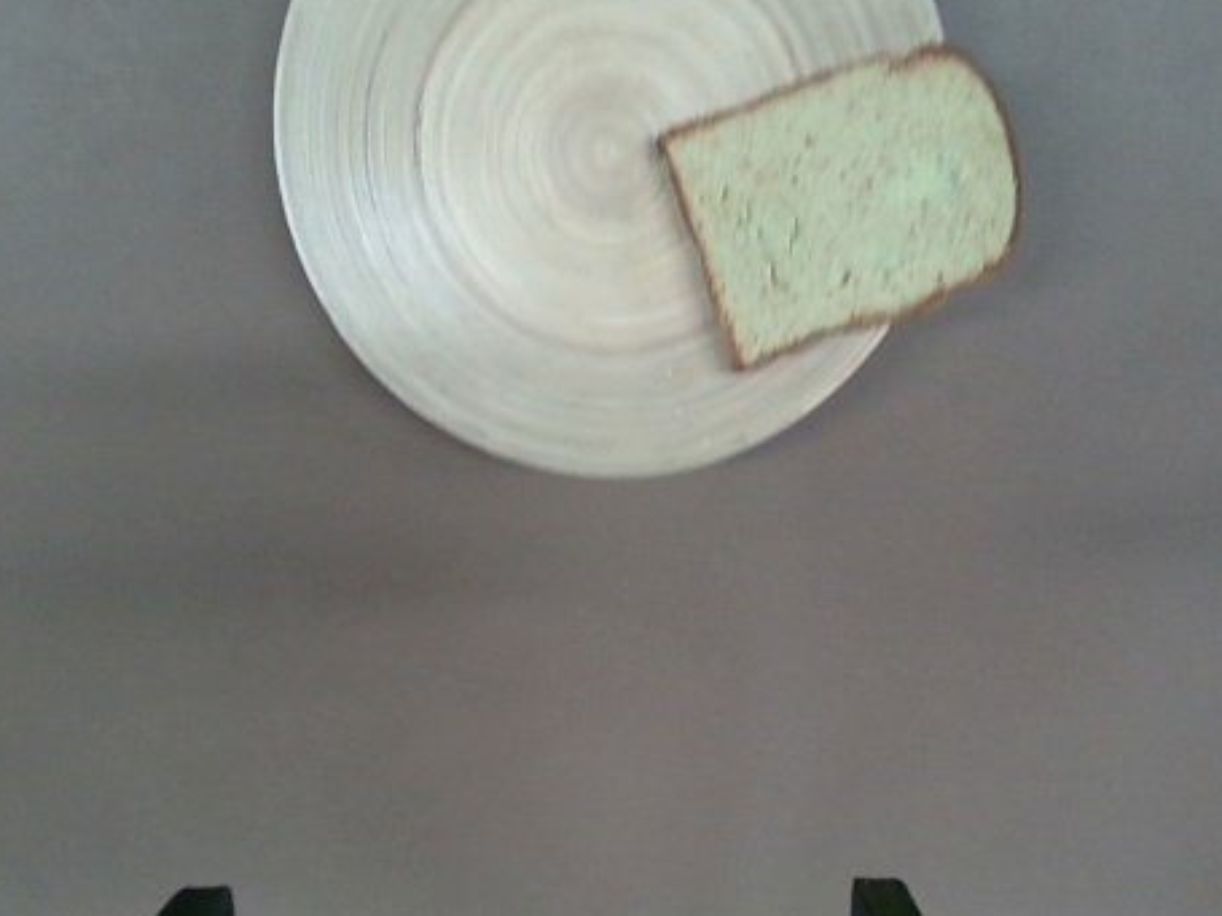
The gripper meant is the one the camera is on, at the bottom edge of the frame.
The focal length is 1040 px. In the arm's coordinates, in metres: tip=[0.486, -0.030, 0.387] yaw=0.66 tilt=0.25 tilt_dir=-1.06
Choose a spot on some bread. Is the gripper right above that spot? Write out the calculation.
Bread: at (850, 202)
Going straight down, the gripper lands at: (619, 383)
Offset right in the picture ≈ 0.103 m
Offset up in the picture ≈ 0.086 m
Picture right, in the arm's axes = (cos(yaw), sin(yaw)) = (cos(0.66), sin(0.66)) = (0.790, 0.613)
Picture up, in the arm's axes = (-sin(yaw), cos(yaw)) = (-0.613, 0.790)
Move = offset right * picture right + offset up * picture up = 0.103 * (0.790, 0.613) + 0.086 * (-0.613, 0.790) = (0.029, 0.131) m
Goal = tip + move = (0.486, -0.030) + (0.029, 0.131) = (0.515, 0.101) m
Length of the move = sqrt(0.029^2 + 0.131^2) = 0.134 m
Lined up (within 0.02 m)? 0.134 >= 0.02, so no
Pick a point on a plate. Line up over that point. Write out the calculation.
Plate: at (500, 175)
Going straight down, the gripper lands at: (619, 383)
Offset right in the picture ≈ -0.055 m
Offset up in the picture ≈ 0.099 m
Picture right, in the arm's axes = (cos(yaw), sin(yaw)) = (cos(0.66), sin(0.66)) = (0.790, 0.613)
Picture up, in the arm's axes = (-sin(yaw), cos(yaw)) = (-0.613, 0.790)
Move = offset right * picture right + offset up * picture up = -0.055 * (0.790, 0.613) + 0.099 * (-0.613, 0.790) = (-0.104, 0.044) m
Goal = tip + move = (0.486, -0.030) + (-0.104, 0.044) = (0.382, 0.014) m
Length of the move = sqrt((-0.104)^2 + 0.044^2) = 0.113 m
Already lined up (within 0.02 m)? 0.113 >= 0.02, so no
